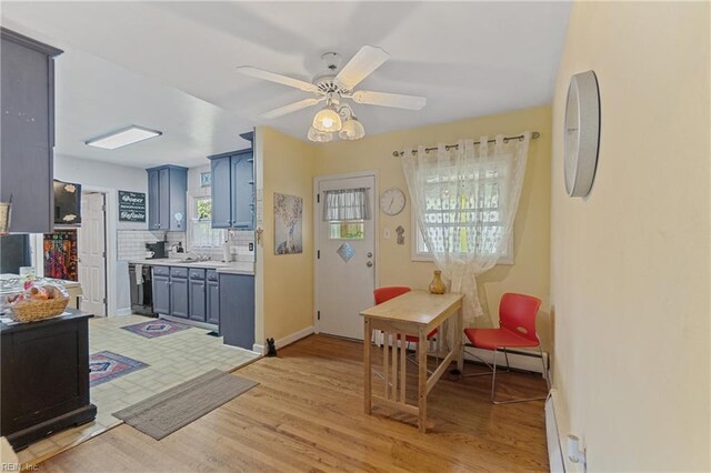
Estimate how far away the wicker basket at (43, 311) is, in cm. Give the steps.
Edge pixels: (11, 313), (67, 306)
Physical size ≈ 34.8 cm
Apparent size = √((67 - 11)² + (313 - 306)²) = 56 px
Focal length ≈ 330 px
Distance = focal length × physical size / apparent size = 330 × 34.8 / 56 = 205.1 cm
